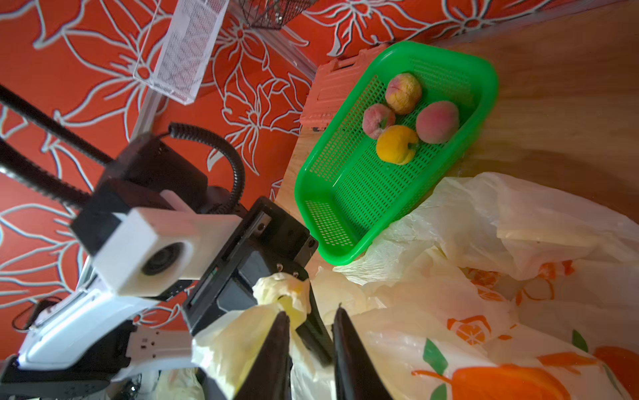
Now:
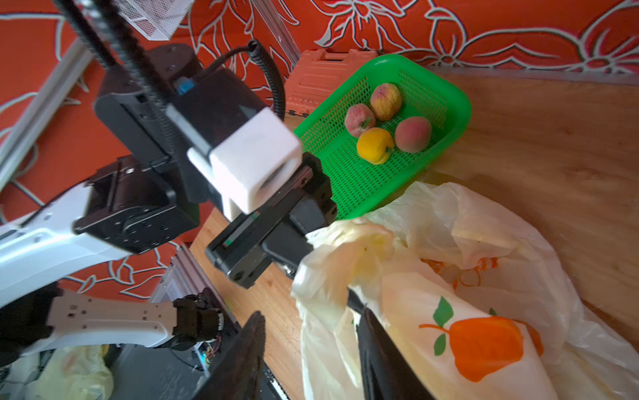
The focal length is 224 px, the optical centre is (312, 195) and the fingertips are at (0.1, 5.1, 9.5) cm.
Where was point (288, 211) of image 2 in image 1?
[236, 266]
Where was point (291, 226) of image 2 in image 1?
[239, 281]
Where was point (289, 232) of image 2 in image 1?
[238, 287]
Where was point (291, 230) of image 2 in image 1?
[239, 285]
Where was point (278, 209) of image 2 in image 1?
[231, 264]
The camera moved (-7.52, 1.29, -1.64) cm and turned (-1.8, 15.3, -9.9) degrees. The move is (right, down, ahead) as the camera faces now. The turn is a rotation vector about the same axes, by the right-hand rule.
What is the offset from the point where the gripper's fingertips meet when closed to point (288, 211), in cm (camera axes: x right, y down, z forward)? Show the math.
Match in image 1: (236, 266)
Lens distortion: small
With the camera's turn undone = (236, 266) rotated by (1.8, -15.3, 9.9) degrees = (149, 247)
Shift in x = 149 - 288 = -139 px
Pixels from centre = 149 - 312 = -163 px
Depth = (focal length * move right - pixels from centre * move ahead) / shift = (224 * (-7.52) - (-163) * (-1.64)) / (-139) = (-1684.48 - 267.32) / (-139) = -1951.8 / (-139) = 14.0 cm
Right of the camera = (x - centre x) * depth / focal length = (288 - 312) * 14.0 / 224 = -1.5 cm
Down from the camera = (y - centre y) * depth / focal length = (211 - 195) * 14.0 / 224 = 1.0 cm
From the fingertips = (right, down, depth) - fingertips = (-1.5, 1.0, 14.0) - (0.1, 5.1, 9.5) = (-1.6, -4.1, 4.5) cm
Between the fingers? no
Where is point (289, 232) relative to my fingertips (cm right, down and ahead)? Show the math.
Match in image 1: (238, 287)
Lens distortion: small
With the camera's turn undone = (238, 287) rotated by (1.8, -15.3, 9.9) degrees = (148, 270)
Shift in x = 148 - 289 = -141 px
Pixels from centre = 148 - 312 = -164 px
Depth = (focal length * move right - pixels from centre * move ahead) / shift = (224 * (-7.52) - (-164) * (-1.64)) / (-141) = (-1684.48 - 268.96) / (-141) = -1953.44 / (-141) = 13.9 cm
Right of the camera: about -1.4 cm
Down from the camera: about 2.1 cm
From the fingertips = (right, down, depth) - fingertips = (-1.4, 2.1, 13.9) - (0.1, 5.1, 9.5) = (-1.5, -3.0, 4.4) cm
Between the fingers? no
